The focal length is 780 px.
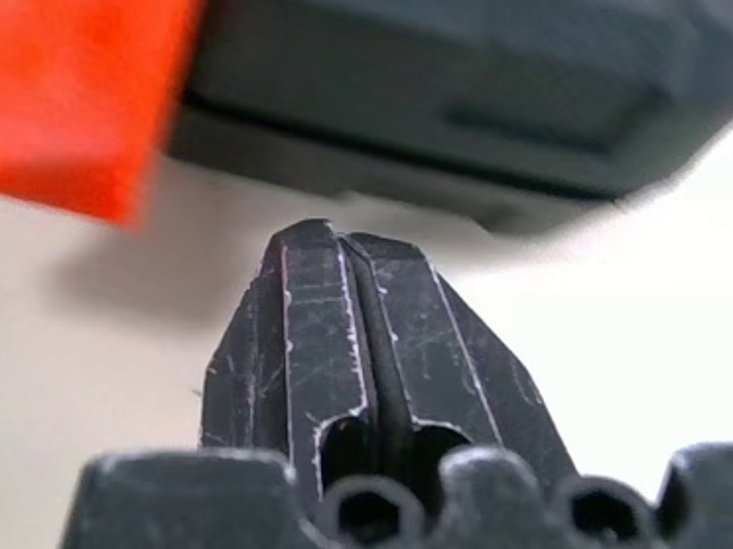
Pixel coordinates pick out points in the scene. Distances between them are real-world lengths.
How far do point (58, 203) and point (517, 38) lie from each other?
0.070 m

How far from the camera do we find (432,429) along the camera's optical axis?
6.4 cm

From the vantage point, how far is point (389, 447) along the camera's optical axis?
66 mm

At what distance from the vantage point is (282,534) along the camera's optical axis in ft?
0.157

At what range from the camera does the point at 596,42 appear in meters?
0.120

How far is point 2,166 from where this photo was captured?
0.098 m

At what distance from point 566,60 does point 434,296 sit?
60mm

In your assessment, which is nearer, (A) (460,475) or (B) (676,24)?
(A) (460,475)

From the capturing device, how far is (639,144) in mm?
141

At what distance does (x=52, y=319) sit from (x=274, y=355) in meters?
0.079

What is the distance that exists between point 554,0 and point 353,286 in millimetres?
64

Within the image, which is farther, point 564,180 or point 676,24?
point 564,180

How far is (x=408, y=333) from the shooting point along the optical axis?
0.235 feet

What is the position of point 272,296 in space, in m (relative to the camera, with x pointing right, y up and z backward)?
(-0.009, -0.002, -0.075)

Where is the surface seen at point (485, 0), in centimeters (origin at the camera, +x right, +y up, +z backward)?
(1.7, 3.9, -11.2)

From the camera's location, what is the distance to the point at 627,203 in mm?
166

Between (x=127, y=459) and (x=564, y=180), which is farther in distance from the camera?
(x=564, y=180)

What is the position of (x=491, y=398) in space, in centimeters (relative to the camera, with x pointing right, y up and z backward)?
(1.0, -1.0, -6.7)

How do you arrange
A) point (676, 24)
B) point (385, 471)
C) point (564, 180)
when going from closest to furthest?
point (385, 471), point (676, 24), point (564, 180)

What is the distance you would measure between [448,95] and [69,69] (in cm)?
5.7

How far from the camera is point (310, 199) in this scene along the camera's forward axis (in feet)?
0.515

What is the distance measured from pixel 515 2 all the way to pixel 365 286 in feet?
0.194

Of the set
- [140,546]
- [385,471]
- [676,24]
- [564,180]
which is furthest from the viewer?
[564,180]
